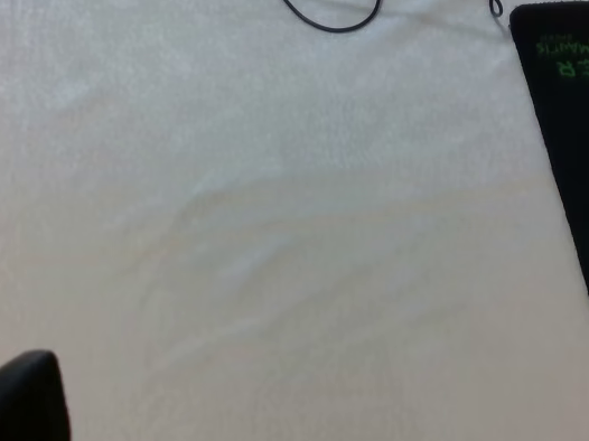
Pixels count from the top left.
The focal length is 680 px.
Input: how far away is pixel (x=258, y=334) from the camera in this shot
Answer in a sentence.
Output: Relative to the camera, pixel (x=258, y=334) sits at a depth of 35.4 cm.
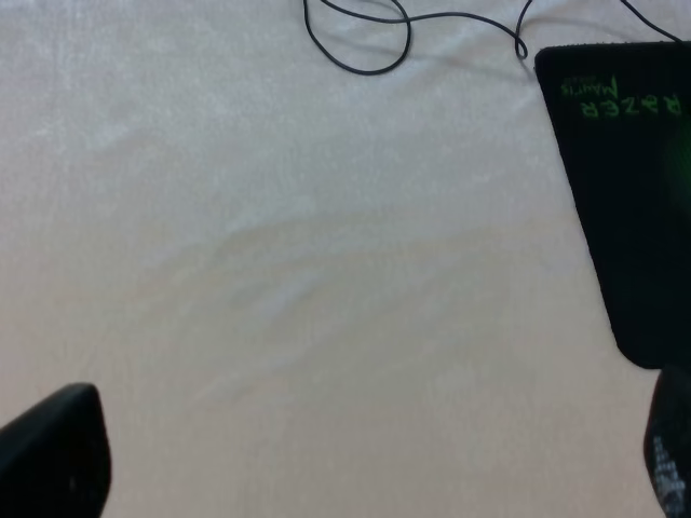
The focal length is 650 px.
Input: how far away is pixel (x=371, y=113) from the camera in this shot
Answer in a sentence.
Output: Relative to the camera, pixel (x=371, y=113) sits at a depth of 44.5 cm.
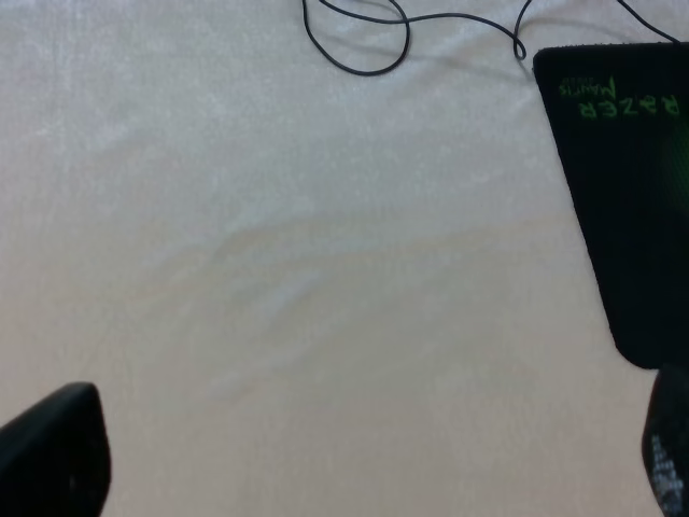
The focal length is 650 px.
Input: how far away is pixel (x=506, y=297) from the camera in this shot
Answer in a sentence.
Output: Relative to the camera, pixel (x=506, y=297) sits at a depth of 37.9 cm.
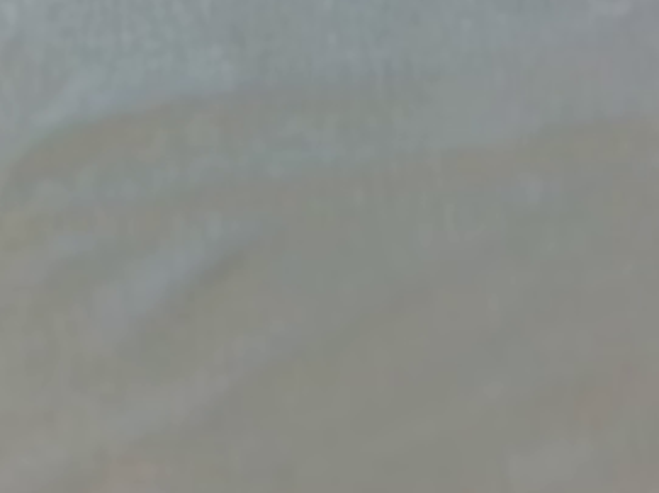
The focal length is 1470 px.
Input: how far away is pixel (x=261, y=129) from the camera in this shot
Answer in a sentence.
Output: Relative to the camera, pixel (x=261, y=129) sits at a depth of 39.5 cm.
